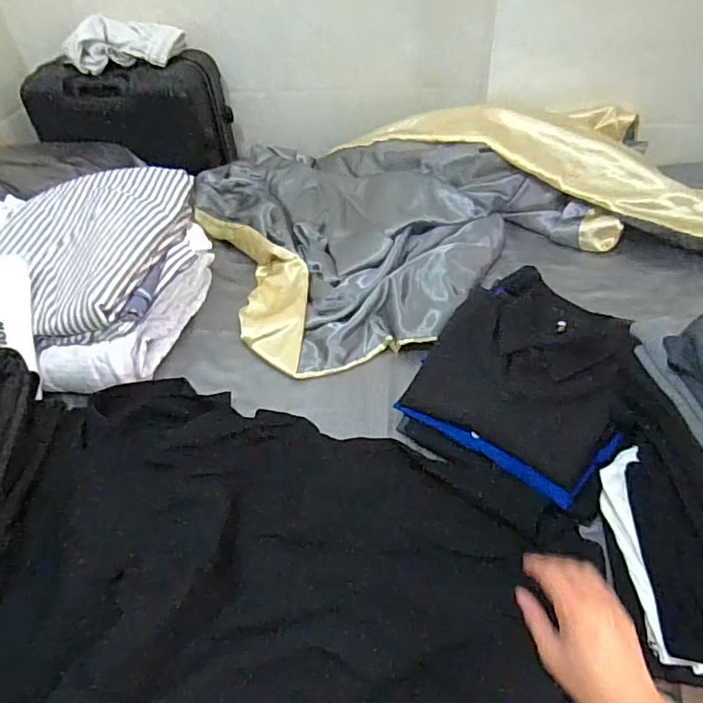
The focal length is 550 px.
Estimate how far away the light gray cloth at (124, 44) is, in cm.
133.2
